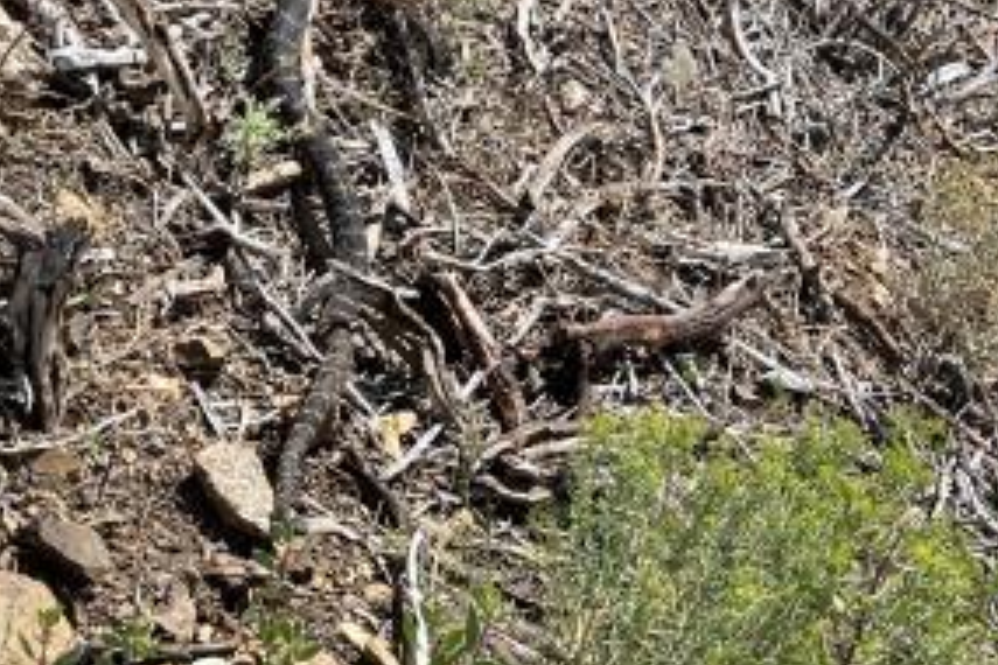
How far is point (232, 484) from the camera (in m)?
2.813
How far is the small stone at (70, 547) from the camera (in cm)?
261.5
